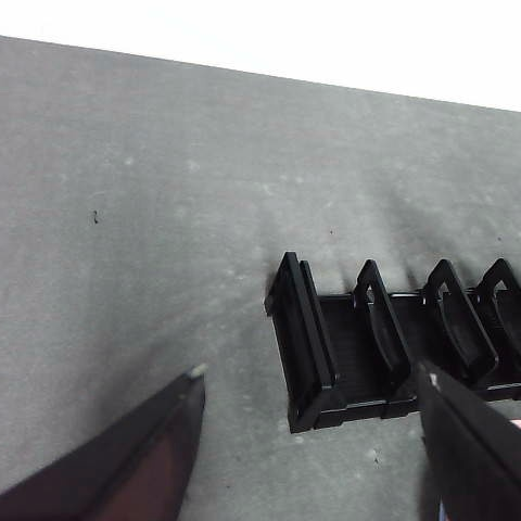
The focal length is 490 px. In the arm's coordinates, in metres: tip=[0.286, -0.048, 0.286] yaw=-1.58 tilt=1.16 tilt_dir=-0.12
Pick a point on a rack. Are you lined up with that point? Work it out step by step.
Rack: pixel (444, 337)
Going straight down, the gripper lands: below the picture
Error right in the picture ≈ 0.187 m
Error up in the picture ≈ 0.213 m
Picture right, in the arm's axes = (cos(yaw), sin(yaw)) = (cos(-1.58), sin(-1.58)) = (-0.009, -1.000)
Picture up, in the arm's axes = (-sin(yaw), cos(yaw)) = (1.000, -0.009)
Move = error right * picture right + error up * picture up = 0.187 * (-0.009, -1.000) + 0.213 * (1.000, -0.009) = (0.211, -0.189) m
Target = tip + move = (0.286, -0.048) + (0.211, -0.189) = (0.497, -0.237) m
Length of the move = sqrt(0.211^2 + (-0.189)^2) = 0.283 m
Lined up (within 0.02 m)? 0.283 >= 0.02, so no
